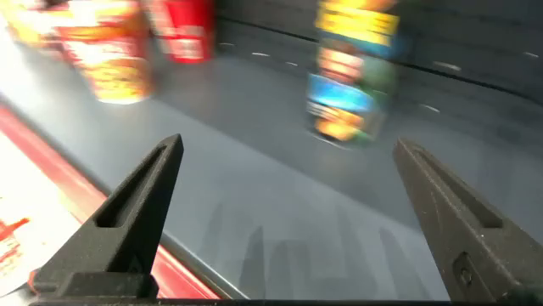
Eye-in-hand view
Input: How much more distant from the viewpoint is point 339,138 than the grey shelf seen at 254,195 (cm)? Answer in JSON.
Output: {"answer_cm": 4.3}
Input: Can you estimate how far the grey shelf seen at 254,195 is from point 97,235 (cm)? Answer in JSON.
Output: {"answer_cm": 18.8}
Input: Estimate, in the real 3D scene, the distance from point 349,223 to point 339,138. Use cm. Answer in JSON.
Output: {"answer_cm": 10.0}
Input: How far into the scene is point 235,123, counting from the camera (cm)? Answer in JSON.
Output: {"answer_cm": 32.9}
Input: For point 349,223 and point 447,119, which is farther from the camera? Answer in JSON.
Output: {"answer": "point 447,119"}
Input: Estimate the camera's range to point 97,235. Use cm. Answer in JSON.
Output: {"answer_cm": 7.3}
